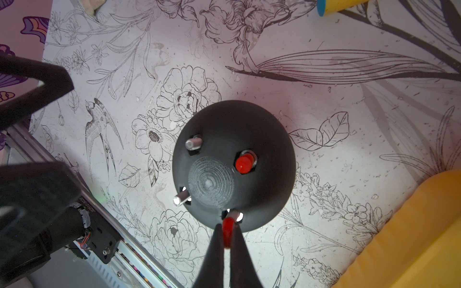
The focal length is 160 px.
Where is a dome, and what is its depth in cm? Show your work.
Location: (262, 124)
Endpoints: (230, 209), (240, 100)
Apparent span = √((240 - 230)² + (209 - 100)²) = 109 px
Physical span ≈ 8.1 cm
Distance = focal length × physical span / apparent span = 160 × 8.1 / 109 = 11.9 cm
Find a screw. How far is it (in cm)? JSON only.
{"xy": [234, 214], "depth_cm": 10.9}
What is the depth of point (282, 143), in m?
0.126
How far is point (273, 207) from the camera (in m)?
0.120
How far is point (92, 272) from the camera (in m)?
0.349
